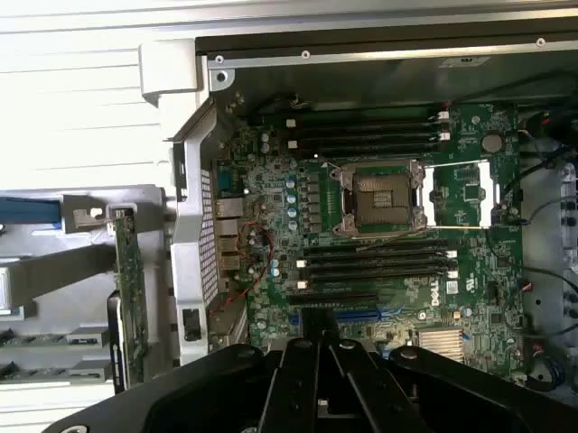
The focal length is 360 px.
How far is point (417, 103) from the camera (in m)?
0.351
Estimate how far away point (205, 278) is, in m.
0.229
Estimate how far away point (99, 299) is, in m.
0.371
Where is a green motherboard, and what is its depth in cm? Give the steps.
Location: (458, 310)
Edges: (221, 248), (521, 239)
Span in pixels = √((521 − 221)² + (248 − 239)²) = 300 px
True span ≈ 30.4 cm
Depth = focal length × true span / span in pixels = 360 × 30.4 / 300 = 36.5 cm
